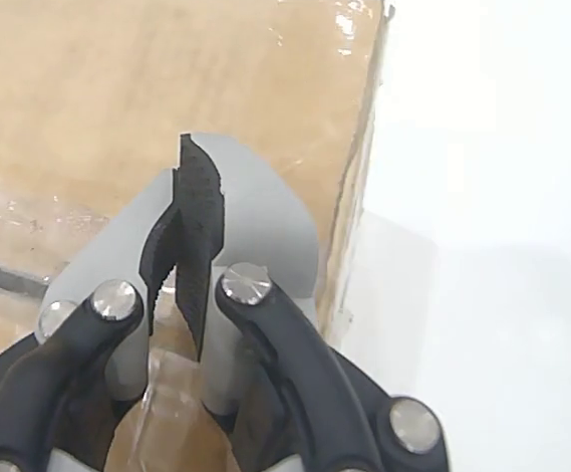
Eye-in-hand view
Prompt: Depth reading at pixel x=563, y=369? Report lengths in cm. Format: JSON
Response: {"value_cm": 26.8}

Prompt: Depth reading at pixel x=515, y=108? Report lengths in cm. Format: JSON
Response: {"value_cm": 31.9}

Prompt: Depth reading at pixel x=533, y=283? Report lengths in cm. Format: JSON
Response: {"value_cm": 28.3}

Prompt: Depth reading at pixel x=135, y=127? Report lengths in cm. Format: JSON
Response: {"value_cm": 14.7}

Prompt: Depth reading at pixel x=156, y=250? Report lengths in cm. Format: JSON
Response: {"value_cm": 9.7}

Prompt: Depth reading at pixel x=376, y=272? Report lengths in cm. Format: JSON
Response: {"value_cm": 29.3}

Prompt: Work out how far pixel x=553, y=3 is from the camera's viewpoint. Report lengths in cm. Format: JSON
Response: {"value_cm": 34.3}

